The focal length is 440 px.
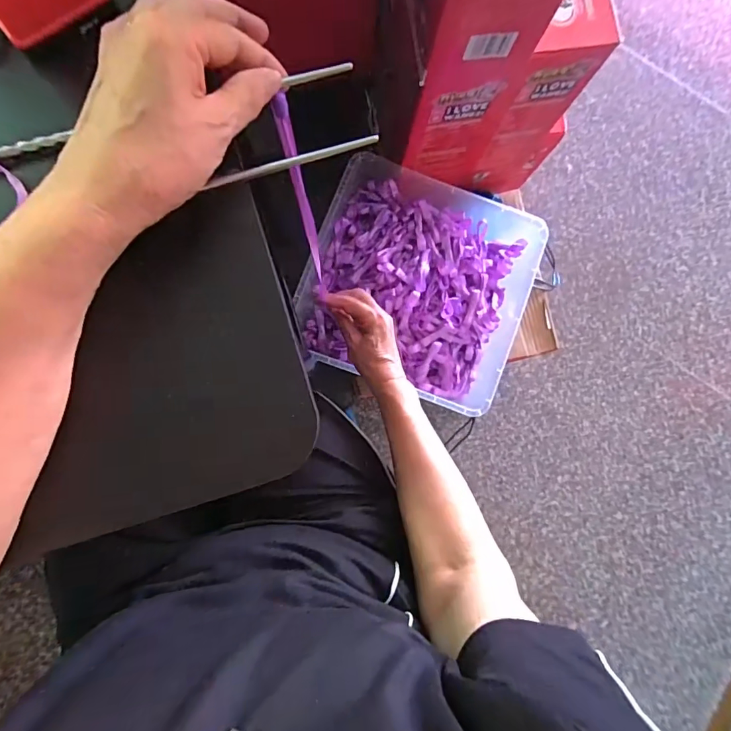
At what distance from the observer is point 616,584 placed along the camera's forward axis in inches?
40.45

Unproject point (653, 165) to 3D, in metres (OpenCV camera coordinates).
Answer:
(0.733, -0.507, 1.117)

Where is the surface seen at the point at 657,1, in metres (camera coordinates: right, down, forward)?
(0.802, -1.001, 1.209)

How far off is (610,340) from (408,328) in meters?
0.678

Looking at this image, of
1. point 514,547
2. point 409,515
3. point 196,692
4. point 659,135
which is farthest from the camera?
point 659,135

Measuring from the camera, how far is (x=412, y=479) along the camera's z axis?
450 mm

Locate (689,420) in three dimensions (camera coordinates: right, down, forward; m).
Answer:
(0.781, 0.133, 1.060)

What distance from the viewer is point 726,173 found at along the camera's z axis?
113.2cm

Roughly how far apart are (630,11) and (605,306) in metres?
0.864

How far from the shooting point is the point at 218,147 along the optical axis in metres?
0.224

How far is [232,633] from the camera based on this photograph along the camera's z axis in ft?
0.895

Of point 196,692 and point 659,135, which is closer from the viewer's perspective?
point 196,692

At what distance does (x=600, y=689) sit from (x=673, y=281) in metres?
1.134

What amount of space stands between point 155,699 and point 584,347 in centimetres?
106.5

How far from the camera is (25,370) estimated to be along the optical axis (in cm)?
20.2

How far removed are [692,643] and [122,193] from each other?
1.425 metres

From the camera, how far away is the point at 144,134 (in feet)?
0.647

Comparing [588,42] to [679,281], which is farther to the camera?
[679,281]

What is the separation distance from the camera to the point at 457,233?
2.158 feet

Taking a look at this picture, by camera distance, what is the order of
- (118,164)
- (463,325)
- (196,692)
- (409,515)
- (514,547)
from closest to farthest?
1. (118,164)
2. (196,692)
3. (409,515)
4. (463,325)
5. (514,547)

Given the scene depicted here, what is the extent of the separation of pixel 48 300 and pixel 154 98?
0.102m

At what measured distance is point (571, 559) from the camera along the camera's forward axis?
40.15 inches
